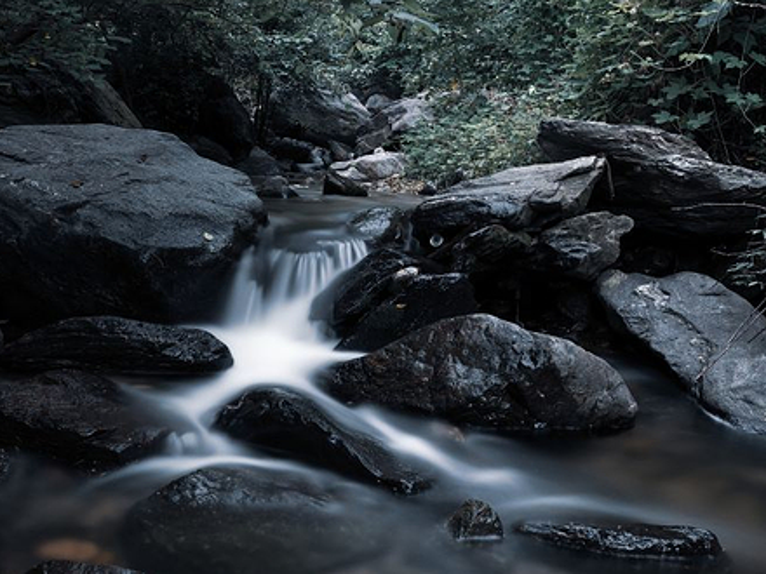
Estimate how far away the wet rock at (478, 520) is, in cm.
357.4
